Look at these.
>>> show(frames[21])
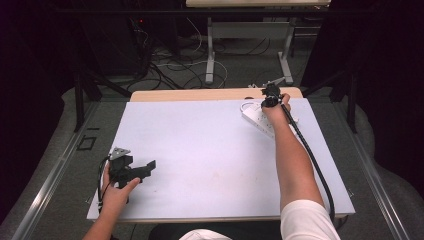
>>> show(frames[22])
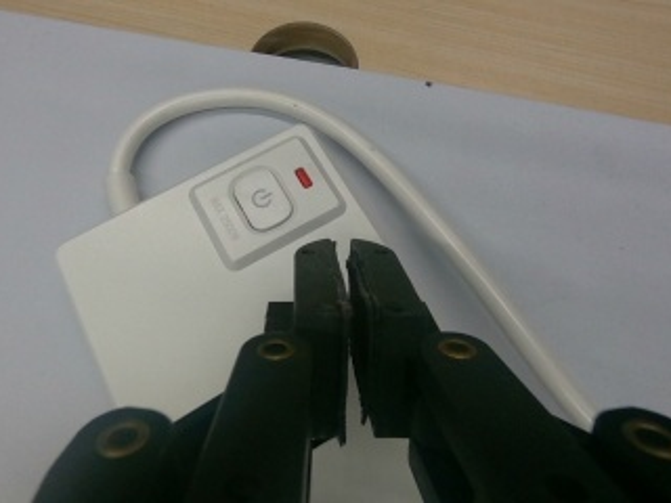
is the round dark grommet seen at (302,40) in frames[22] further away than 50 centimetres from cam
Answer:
No
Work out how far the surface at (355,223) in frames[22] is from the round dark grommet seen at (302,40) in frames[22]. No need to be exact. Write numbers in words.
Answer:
Twelve centimetres
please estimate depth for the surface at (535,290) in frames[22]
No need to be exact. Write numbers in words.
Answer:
Fifteen centimetres
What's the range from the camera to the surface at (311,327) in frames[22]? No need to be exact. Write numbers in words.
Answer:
Eight centimetres
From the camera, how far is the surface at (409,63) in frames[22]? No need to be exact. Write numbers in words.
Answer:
Twenty-one centimetres
